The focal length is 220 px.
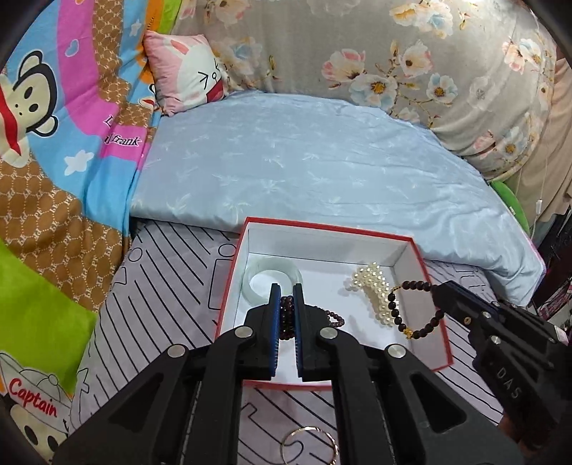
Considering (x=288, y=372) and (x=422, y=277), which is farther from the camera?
(x=422, y=277)

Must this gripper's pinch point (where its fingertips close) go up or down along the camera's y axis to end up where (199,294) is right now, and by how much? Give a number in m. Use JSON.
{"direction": "down", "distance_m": 0.040}

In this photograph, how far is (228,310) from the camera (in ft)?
0.646

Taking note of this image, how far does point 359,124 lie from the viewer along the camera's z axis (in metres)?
0.734

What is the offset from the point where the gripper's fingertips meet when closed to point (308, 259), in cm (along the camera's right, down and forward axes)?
(3.2, 0.3, 17.6)

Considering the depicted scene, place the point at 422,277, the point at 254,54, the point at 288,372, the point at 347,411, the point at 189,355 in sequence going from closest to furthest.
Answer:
the point at 347,411 → the point at 189,355 → the point at 288,372 → the point at 422,277 → the point at 254,54

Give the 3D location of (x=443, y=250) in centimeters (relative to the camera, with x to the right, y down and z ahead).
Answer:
(27.9, 3.2, 31.6)

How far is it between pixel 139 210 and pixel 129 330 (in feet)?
0.611

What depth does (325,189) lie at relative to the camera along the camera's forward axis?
0.377 metres

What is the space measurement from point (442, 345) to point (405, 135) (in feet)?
2.782

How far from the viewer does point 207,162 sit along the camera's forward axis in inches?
15.27

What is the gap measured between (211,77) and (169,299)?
815mm

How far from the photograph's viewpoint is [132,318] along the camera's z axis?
0.662 feet

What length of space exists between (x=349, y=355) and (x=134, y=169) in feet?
1.395

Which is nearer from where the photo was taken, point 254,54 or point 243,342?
point 243,342

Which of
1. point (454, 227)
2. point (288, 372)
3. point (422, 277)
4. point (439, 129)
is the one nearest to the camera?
point (288, 372)

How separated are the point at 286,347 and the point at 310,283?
0.300ft

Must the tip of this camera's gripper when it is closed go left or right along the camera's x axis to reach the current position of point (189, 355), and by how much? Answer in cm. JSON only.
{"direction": "left", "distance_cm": 3.3}

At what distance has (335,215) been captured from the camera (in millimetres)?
333

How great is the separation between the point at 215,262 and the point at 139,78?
0.663 m

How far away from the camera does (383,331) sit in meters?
0.236

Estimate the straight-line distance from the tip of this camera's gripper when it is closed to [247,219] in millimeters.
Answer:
150

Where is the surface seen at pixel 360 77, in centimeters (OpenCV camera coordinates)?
(32.2, -67.2, 74.5)

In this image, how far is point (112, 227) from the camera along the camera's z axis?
27.0 cm

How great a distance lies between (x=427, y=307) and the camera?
21.2 cm

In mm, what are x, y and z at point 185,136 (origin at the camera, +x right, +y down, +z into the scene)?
(-248, -236, 467)
